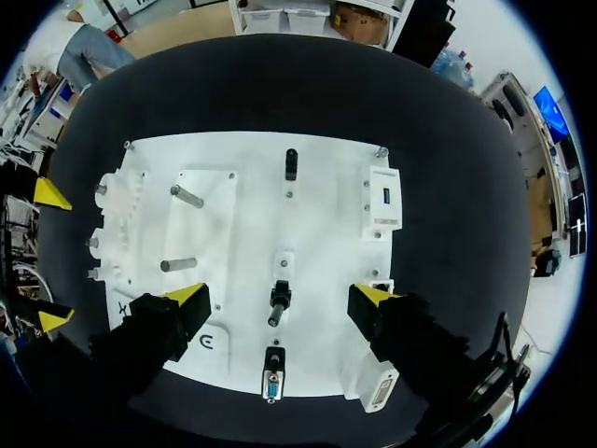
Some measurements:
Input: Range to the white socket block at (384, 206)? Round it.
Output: 5 inches
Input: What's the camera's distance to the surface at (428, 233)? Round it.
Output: 6 inches
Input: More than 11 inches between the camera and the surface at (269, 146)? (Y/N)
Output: N
